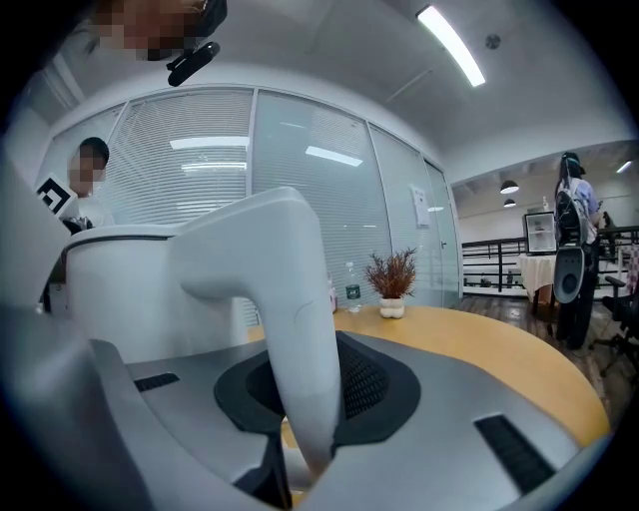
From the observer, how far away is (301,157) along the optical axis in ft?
2.86

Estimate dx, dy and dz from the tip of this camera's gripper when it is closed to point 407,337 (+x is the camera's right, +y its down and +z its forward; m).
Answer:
(0.255, 0.181, 0.256)

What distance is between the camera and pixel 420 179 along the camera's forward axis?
1.56m

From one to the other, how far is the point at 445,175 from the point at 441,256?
1668 mm

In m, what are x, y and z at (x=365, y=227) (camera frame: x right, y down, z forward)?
(0.332, -0.211, 1.070)

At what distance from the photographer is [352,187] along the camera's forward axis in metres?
1.04

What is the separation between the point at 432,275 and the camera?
1.52 meters

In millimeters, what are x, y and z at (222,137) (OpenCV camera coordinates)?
(-579, -699, 655)

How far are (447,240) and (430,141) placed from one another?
180.5 cm

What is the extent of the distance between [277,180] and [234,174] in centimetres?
24.2

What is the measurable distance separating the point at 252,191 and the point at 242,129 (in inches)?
17.65

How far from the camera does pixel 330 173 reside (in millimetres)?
966

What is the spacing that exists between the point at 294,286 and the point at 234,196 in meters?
0.84

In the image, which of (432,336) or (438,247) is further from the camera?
(438,247)

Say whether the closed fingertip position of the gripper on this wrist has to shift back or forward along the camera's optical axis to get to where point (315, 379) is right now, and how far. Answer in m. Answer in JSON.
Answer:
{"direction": "back", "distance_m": 0.044}

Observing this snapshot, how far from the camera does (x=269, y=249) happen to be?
0.06m

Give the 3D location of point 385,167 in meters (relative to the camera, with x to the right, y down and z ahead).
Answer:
(0.616, -0.839, 1.240)

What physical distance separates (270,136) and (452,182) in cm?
301.8

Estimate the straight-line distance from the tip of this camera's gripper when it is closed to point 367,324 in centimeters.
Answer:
47.4

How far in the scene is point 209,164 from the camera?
0.63m

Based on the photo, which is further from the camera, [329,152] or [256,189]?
[329,152]

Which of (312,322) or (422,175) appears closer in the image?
(312,322)

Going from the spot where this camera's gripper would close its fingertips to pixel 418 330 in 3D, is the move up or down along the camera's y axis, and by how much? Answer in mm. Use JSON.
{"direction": "down", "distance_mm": 177}

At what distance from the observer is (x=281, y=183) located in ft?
2.67

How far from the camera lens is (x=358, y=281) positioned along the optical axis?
40.10 inches

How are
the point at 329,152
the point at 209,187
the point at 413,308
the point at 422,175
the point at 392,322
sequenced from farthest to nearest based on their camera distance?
the point at 422,175, the point at 329,152, the point at 209,187, the point at 413,308, the point at 392,322

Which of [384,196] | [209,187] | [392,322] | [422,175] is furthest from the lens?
[422,175]
